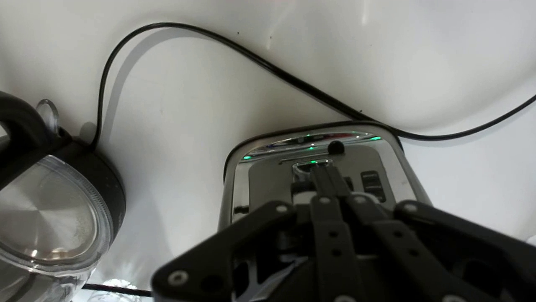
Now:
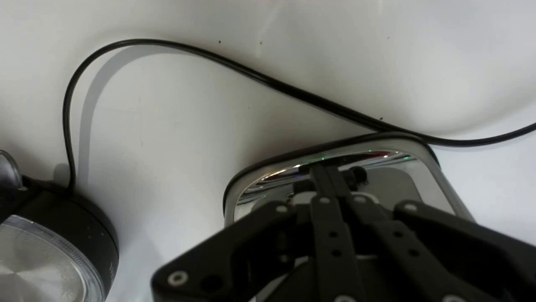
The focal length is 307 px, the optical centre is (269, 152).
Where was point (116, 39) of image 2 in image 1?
[154, 21]
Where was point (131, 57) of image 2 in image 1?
[165, 37]
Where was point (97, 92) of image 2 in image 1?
[132, 63]
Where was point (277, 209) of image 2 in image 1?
on the gripper
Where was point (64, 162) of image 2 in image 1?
[92, 121]
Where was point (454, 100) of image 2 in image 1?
[420, 101]
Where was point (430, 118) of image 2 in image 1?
[401, 114]
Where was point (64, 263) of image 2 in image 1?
[82, 205]
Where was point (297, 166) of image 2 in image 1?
[288, 139]
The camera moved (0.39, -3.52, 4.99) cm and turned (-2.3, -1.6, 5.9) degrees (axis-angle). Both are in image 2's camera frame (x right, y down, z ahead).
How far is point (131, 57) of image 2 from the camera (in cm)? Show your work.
Same point in image 1: (165, 37)
Lens distortion: small
With the camera's turn undone = (165, 37) rotated by (2.3, 1.6, -5.9) degrees = (161, 35)
Shift in x = 161 - 131 = 30 px
Pixels from centre = 161 - 269 = -108 px
Depth = (focal length · move right - pixels from centre · move ahead) / shift = (307 · 0.39 - (-108) · 4.99) / 30 = (119.73 - (-538.92)) / 30 = 658.65 / 30 = 22.0 cm
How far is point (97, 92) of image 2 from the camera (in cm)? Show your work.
Same point in image 1: (132, 63)
Lens distortion: small
With the camera's turn undone = (132, 63) rotated by (2.3, 1.6, -5.9) degrees = (132, 65)
Shift in x = 132 - 97 = 35 px
Pixels from centre = 132 - 269 = -137 px
Depth = (focal length · move right - pixels from centre · move ahead) / shift = (307 · 0.39 - (-137) · 4.99) / 35 = (119.73 - (-683.63)) / 35 = 803.36 / 35 = 23.0 cm
